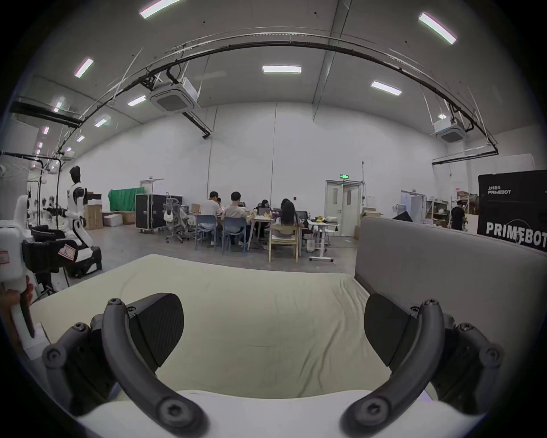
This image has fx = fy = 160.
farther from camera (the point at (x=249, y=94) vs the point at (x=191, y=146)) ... the point at (x=191, y=146)
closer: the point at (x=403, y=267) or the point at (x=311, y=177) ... the point at (x=403, y=267)
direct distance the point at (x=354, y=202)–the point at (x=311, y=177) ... 2.07 meters
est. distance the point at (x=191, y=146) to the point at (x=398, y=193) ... 9.46 meters
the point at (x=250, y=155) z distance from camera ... 6.03 meters
